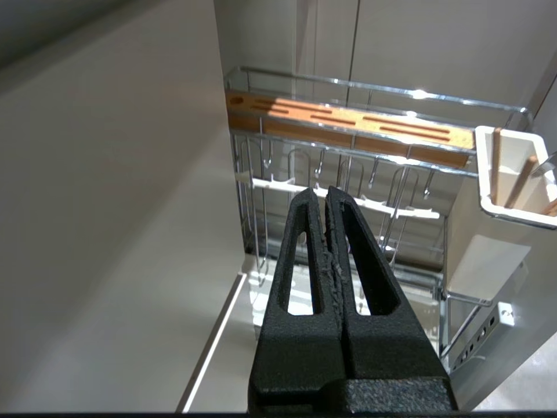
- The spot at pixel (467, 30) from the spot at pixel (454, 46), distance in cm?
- The straight-line distance between the spot at pixel (467, 30) and the spot at pixel (454, 46) is 2.9 centimetres.
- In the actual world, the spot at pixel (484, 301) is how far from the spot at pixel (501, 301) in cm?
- The distance of the spot at pixel (484, 301) from the spot at pixel (501, 301) is about 8.3 centimetres.
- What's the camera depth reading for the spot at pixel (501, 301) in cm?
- The distance between the lens and the spot at pixel (501, 301) is 56.2 centimetres.
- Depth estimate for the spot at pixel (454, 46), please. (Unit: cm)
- Relative to the camera, the spot at pixel (454, 46) sits at a depth of 57.8 centimetres.
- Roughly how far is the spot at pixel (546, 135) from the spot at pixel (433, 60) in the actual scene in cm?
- The 3D distance between the spot at pixel (546, 135) and the spot at pixel (433, 60) comes to 20.4 centimetres.
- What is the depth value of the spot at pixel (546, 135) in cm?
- The camera depth at the spot at pixel (546, 135) is 53.6 centimetres.
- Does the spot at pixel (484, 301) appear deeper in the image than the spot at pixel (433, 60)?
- nope
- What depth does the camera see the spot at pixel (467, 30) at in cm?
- The range from the camera to the spot at pixel (467, 30) is 55.6 centimetres.
